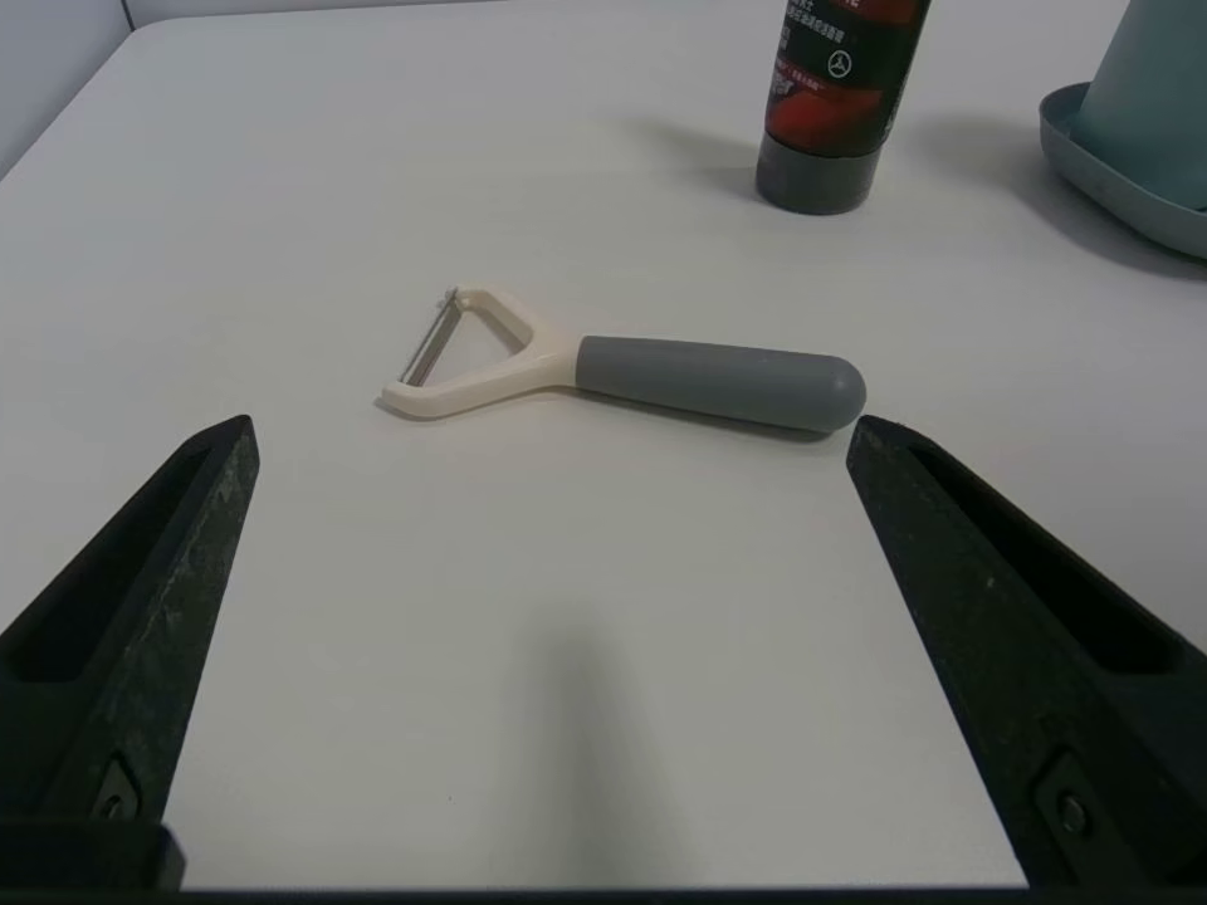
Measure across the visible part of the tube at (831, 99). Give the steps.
True span ≈ 4.8 cm
Edges: (769, 86), (896, 114)
Span in pixels = sqrt((896 - 769)^2 + (114 - 86)^2) = 130 px
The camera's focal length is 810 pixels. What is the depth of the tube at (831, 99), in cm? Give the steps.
Distance from the camera = focal length * true span / span in pixels = 810 * 4.8 / 130 = 29.9 cm
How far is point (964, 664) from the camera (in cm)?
9.4
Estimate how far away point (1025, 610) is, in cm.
8.3
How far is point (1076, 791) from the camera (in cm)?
7.5
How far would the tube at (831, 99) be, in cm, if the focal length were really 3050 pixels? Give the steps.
Distance from the camera = focal length * true span / span in pixels = 3050 * 4.8 / 130 = 112.6 cm
